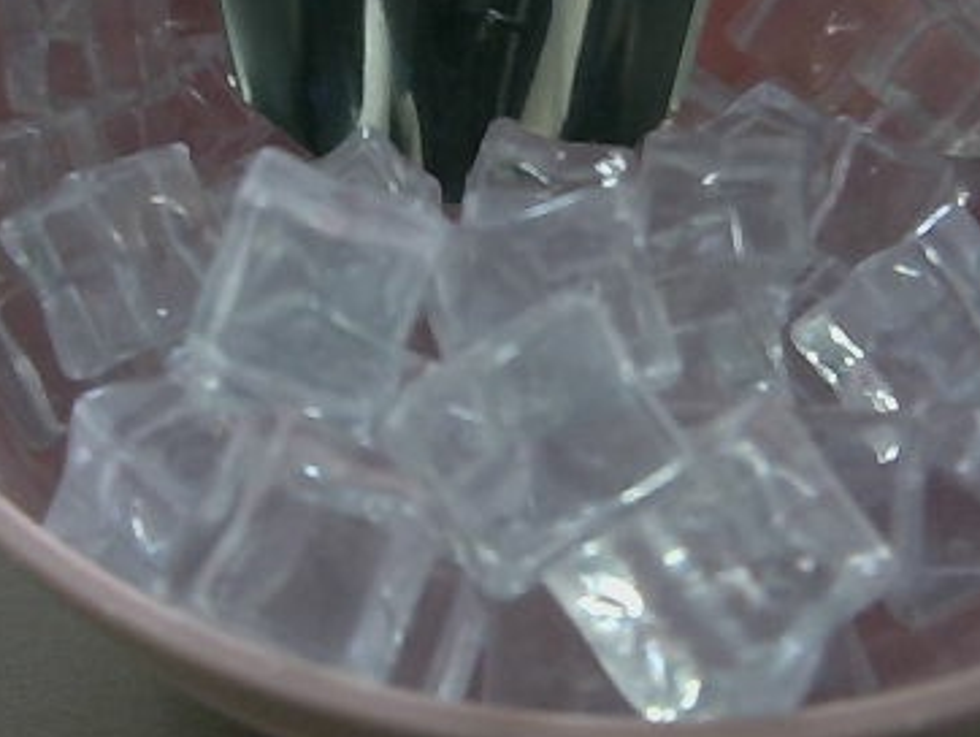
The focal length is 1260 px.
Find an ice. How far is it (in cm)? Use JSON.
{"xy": [534, 434], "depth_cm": 13.1}
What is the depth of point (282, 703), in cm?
9.7
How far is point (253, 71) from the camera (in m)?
0.22
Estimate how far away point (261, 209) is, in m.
0.14
